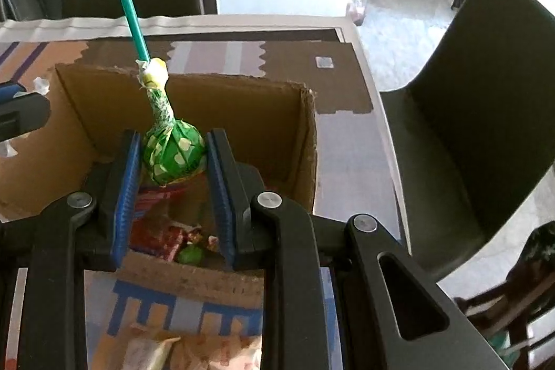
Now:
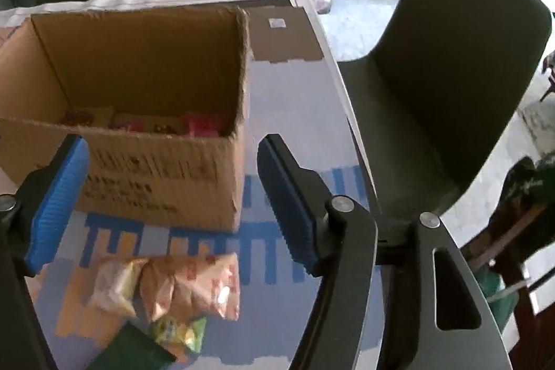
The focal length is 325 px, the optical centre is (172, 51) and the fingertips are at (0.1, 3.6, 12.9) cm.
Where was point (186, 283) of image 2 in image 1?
[219, 367]
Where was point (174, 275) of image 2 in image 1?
[208, 360]
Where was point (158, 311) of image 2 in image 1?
out of view
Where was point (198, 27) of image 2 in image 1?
[255, 100]
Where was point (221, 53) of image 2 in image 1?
[279, 127]
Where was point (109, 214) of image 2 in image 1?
[139, 284]
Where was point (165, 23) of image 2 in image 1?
[216, 91]
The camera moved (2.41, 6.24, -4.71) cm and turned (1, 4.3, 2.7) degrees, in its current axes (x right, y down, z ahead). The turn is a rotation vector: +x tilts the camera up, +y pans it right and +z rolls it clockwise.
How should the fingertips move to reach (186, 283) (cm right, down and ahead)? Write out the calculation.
Same point in image 1: (219, 367)
Lens distortion: too large to triangulate
Depth ≈ 19.4 cm
Right of the camera ≈ 1.0 cm
Down from the camera ≈ 17.1 cm
Offset = (right, down, depth) − fingertips = (1.0, 17.1, 19.4) − (0.1, 3.6, 12.9) = (0.9, 13.5, 6.5) cm
Between the fingers? no
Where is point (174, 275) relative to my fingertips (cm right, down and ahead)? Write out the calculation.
Same point in image 1: (208, 360)
Lens distortion: too large to triangulate
Depth ≈ 20.1 cm
Right of the camera ≈ 0.2 cm
Down from the camera ≈ 16.8 cm
Offset = (right, down, depth) − fingertips = (0.2, 16.8, 20.1) − (0.1, 3.6, 12.9) = (0.1, 13.2, 7.2) cm
Between the fingers? no
